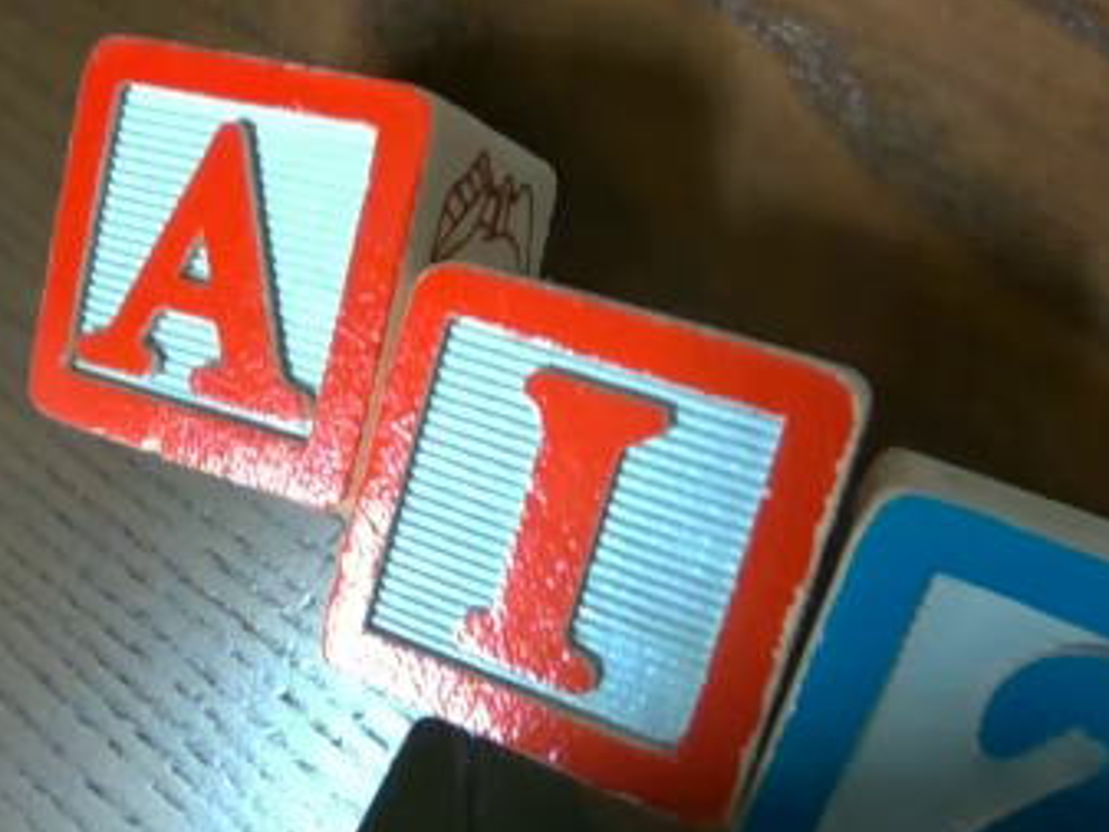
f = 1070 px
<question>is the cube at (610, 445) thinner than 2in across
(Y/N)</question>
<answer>Y</answer>
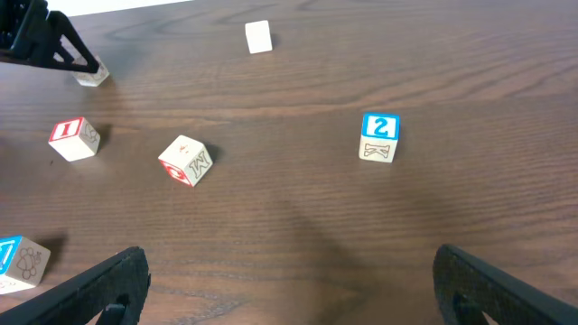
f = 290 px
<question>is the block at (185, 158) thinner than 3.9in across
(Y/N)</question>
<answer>Y</answer>
